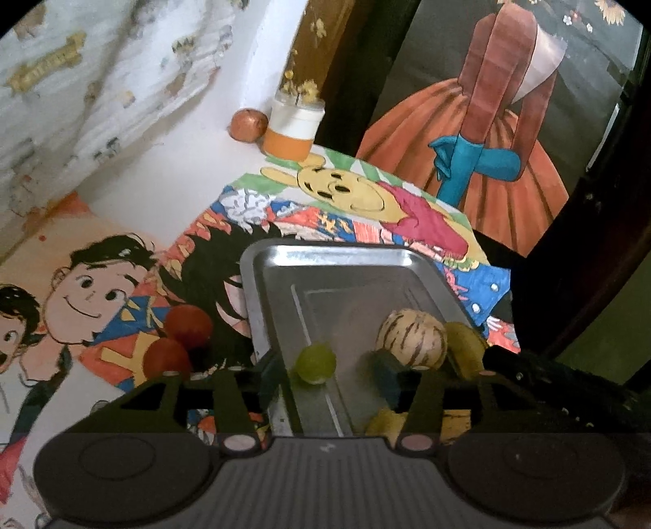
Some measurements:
Suppose a tracker confused the two and placed the striped round melon at the brownish fruit at (x=248, y=125)'s location. In the image, is its error toward the left or right? Answer: left
Does nudging the orange-and-white jar on its left side, as the camera sees it, move it farther or closer, relative to the striped round melon? Answer: closer
Suppose someone stood far beyond both objects, looking straight back toward the camera. Which would be farther from them, the orange-and-white jar or the small green fruit at (x=316, y=363)? Answer: the small green fruit
Moving the brownish fruit at (x=248, y=125) and the striped round melon only sideways so that one eclipses the other as seen from the camera, which gets eclipsed, the brownish fruit at (x=248, y=125) or the striped round melon? Answer: the brownish fruit
